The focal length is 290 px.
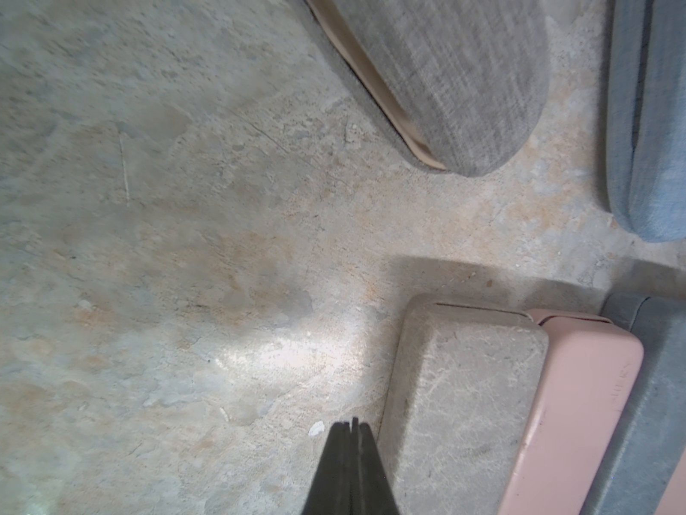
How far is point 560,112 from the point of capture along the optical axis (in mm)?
140

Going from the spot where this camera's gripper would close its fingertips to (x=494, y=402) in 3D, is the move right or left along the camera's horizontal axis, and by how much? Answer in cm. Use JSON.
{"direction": "right", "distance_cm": 6.4}

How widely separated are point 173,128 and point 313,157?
5.1 centimetres

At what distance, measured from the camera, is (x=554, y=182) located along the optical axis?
147 mm

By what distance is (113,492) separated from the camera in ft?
0.426

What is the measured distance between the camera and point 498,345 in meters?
0.118

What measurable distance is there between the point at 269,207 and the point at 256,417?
94mm

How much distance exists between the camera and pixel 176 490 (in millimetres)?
136

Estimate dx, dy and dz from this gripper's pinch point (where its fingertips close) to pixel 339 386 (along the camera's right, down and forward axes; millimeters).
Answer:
(-5, 7, 51)

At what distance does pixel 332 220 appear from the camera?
127mm

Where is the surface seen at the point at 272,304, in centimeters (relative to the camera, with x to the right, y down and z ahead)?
(-3.1, 2.0, 12.9)

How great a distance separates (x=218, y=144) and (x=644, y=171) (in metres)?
0.183

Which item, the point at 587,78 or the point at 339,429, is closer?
the point at 339,429

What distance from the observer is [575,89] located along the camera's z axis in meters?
0.139

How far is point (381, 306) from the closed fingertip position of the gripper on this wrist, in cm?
5.9

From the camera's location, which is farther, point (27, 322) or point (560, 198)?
point (560, 198)

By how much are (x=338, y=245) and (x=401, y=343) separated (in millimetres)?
56

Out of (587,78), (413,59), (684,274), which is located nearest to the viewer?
(413,59)

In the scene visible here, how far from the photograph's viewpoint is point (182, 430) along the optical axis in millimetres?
131

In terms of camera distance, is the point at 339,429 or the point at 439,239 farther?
the point at 439,239

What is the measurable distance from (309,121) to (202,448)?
14.6 centimetres

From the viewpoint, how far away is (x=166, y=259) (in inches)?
4.59

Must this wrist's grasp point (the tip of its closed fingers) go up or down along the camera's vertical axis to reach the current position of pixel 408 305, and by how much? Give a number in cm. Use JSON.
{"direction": "up", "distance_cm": 3.2}

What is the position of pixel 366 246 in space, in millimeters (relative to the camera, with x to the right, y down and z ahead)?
(11, -4, 133)

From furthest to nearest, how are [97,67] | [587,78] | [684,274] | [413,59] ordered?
[684,274] > [587,78] > [97,67] > [413,59]

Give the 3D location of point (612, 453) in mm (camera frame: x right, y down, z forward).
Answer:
(152, 103, 150)

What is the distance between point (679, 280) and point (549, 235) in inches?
4.61
